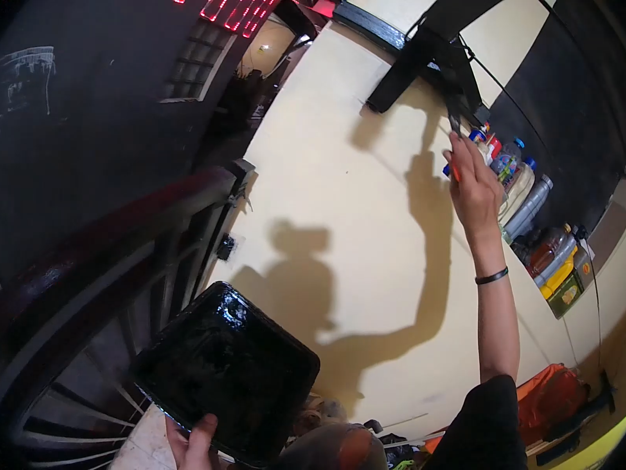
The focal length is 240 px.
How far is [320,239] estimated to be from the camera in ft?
1.77

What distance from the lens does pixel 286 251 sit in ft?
1.89

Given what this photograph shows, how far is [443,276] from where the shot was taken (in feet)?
1.68

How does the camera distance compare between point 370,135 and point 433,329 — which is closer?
point 370,135

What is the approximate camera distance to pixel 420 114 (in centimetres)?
36.9

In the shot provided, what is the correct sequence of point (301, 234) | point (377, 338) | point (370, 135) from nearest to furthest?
1. point (370, 135)
2. point (301, 234)
3. point (377, 338)

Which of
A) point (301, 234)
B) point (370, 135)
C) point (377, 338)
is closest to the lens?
point (370, 135)

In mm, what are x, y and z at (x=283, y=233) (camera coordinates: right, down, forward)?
(-69, -4, 555)

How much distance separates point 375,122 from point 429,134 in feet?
0.34

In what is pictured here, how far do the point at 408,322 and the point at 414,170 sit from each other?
0.41 m

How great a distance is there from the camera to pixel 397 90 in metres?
0.29

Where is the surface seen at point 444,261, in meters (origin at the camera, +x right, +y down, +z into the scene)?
(0.304, 0.062, 0.494)

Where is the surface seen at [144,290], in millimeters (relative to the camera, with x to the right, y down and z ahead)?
(-264, 87, 301)

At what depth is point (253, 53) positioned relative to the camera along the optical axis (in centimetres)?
536.5

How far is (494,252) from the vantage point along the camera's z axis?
0.28m

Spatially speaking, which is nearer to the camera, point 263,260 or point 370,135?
point 370,135

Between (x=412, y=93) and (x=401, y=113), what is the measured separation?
0.05m

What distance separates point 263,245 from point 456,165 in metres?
0.46

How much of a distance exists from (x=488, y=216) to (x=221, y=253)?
0.60 metres

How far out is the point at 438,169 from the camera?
0.40 m

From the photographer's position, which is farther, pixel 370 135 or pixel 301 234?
pixel 301 234

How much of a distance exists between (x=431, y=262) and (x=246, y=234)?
17.55 inches

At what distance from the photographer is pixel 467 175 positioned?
0.25 meters
